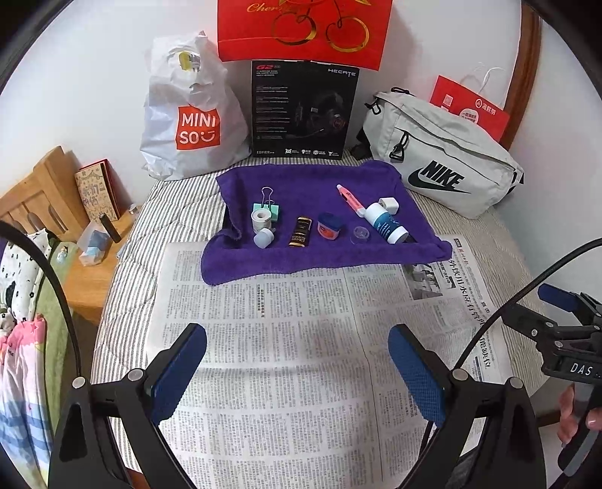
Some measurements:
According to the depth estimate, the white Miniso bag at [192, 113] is 12.4 inches from the camera.
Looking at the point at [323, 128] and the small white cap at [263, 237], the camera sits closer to the small white cap at [263, 237].
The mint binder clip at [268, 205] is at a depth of 14.2 inches.
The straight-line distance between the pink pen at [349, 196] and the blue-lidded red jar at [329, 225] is 4.3 inches.
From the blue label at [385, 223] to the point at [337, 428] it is 11.6 inches.
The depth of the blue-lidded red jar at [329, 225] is 13.0 inches.
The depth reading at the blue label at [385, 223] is 13.4 inches.
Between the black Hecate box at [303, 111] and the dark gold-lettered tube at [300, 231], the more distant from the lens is the black Hecate box.
